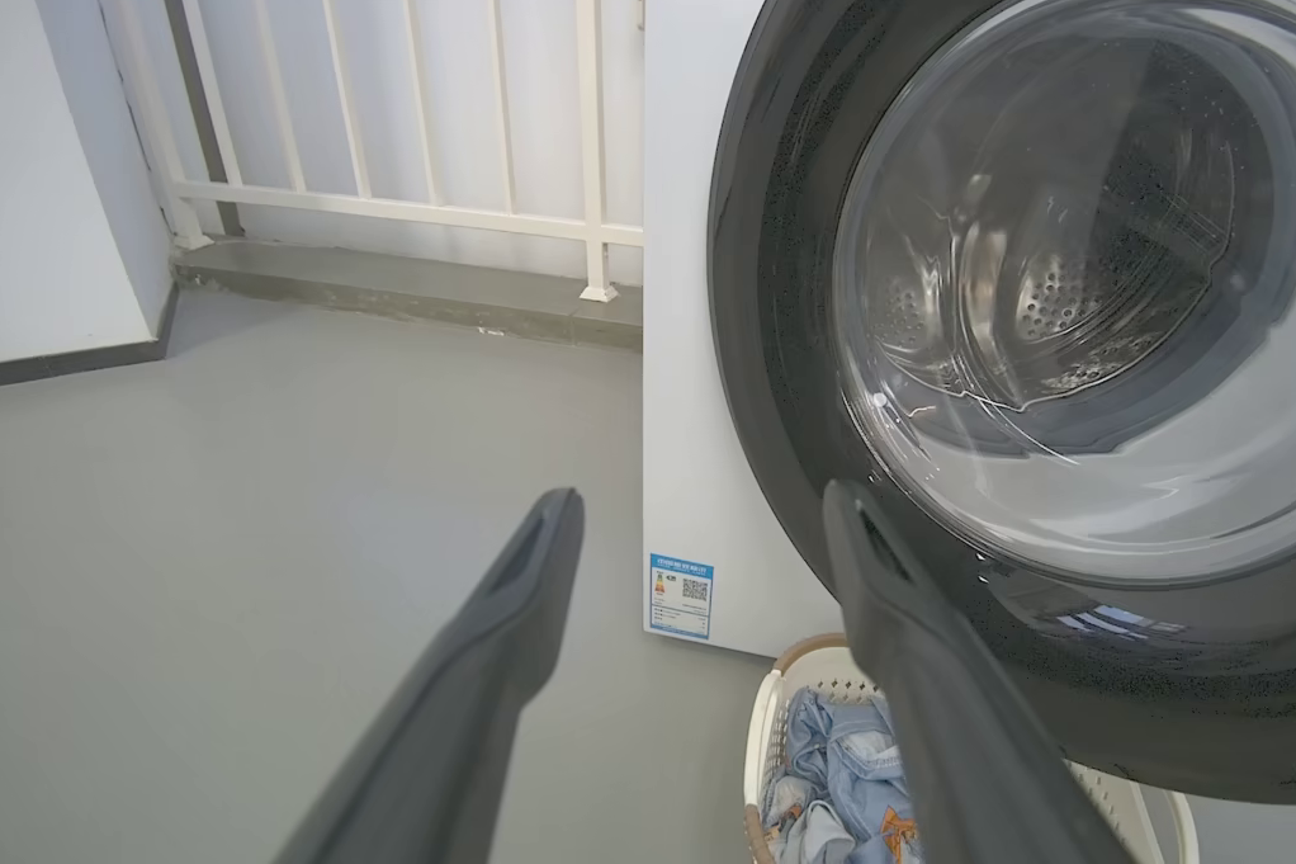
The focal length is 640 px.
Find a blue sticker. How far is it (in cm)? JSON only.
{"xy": [680, 580], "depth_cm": 60.8}
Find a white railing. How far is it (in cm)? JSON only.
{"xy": [184, 193], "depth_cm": 139.4}
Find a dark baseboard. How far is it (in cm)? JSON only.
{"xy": [20, 371], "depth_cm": 104.7}
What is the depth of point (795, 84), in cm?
37.0
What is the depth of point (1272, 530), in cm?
44.9
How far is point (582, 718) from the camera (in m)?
0.592
